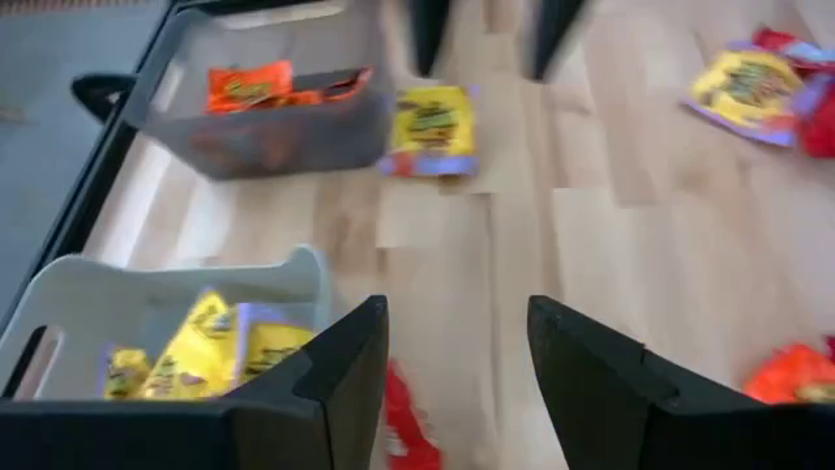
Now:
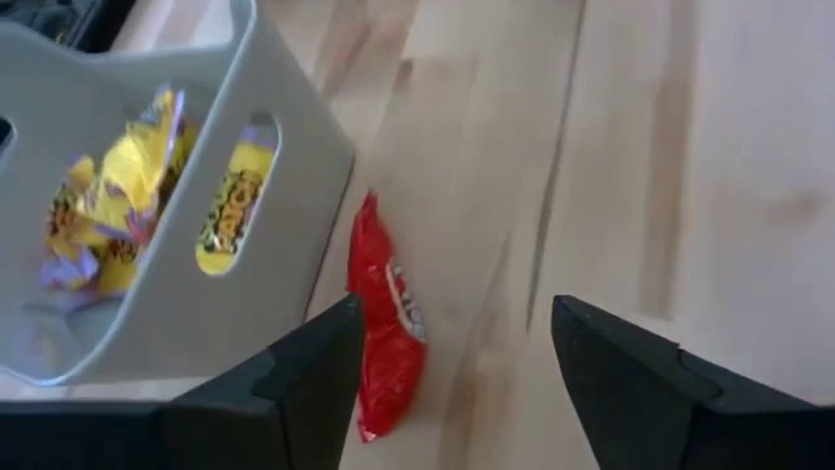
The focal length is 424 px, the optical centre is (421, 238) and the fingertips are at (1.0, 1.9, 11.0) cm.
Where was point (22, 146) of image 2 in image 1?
[68, 352]
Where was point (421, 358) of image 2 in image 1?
[441, 460]
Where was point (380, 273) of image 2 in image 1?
[408, 412]
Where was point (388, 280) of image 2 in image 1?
[414, 415]
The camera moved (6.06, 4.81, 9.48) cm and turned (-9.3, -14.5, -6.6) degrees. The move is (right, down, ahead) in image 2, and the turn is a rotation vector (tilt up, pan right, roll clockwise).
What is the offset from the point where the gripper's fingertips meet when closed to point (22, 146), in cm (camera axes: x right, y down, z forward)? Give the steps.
Same point in image 1: (68, 352)
Lens distortion: small
With the camera's turn undone = (68, 352) rotated by (9.3, 14.5, 6.6) degrees = (221, 241)
Shift in x = 221 - 22 = 199 px
Pixels from centre = 221 - 421 = -200 px
Depth = (focal length · move right - pixels from centre · move ahead) / shift = (424 · 6.06 - (-200) · 9.48) / 199 = (2569.44 - (-1896)) / 199 = 4465.44 / 199 = 22.4 cm
Right of the camera ≈ -21.3 cm
Down from the camera ≈ -4.9 cm
From the fingertips = (right, down, depth) - fingertips = (-21.3, -4.9, 22.4) - (1.0, 1.9, 11.0) = (-22.3, -6.8, 11.4) cm
Between the fingers? no
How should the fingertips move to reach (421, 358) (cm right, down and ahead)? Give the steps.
Same point in image 1: (441, 460)
Lens distortion: small
With the camera's turn undone = (441, 460) rotated by (9.3, 14.5, 6.6) degrees = (525, 391)
Shift in x = 525 - 421 = 104 px
Pixels from centre = 525 - 421 = 104 px
Depth = (focal length · move right - pixels from centre · move ahead) / shift = (424 · 6.06 - 104 · 9.48) / 104 = (2569.44 - 985.92) / 104 = 1583.52 / 104 = 15.2 cm
Right of the camera = (x - centre x) · depth / focal length = (421 - 421) · 15.2 / 424 = 0.0 cm
Down from the camera = (y - centre y) · depth / focal length = (358 - 238) · 15.2 / 424 = 4.3 cm
From the fingertips = (right, down, depth) - fingertips = (0.0, 4.3, 15.2) - (1.0, 1.9, 11.0) = (-1.0, 2.4, 4.2) cm
Between the fingers? no
